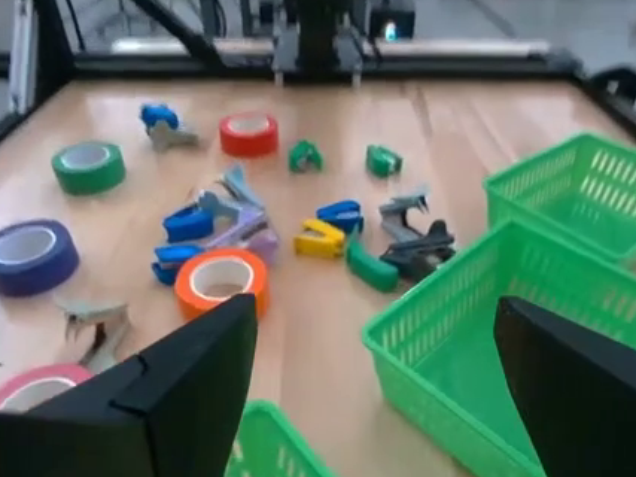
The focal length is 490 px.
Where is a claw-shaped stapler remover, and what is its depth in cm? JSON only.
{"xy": [102, 316], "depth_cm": 29.0}
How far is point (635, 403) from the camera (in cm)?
6.4
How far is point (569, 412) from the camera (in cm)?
7.9
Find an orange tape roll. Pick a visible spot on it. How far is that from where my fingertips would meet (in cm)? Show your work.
Where the fingertips would meet: at (383, 319), depth ≈ 10.9 cm
Orange tape roll: at (224, 272), depth ≈ 34.5 cm
Forward = object depth − fingertip depth = 34.5 − 10.9 = 23.6 cm
Right of the fingertips ≈ -9.1 cm
Down from the fingertips ≈ 0.7 cm
Straight-line distance = √(forward² + right² + down²) = √(23.6² + (-9.1)² + 0.7²) = 25.3 cm
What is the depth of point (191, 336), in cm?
8.3
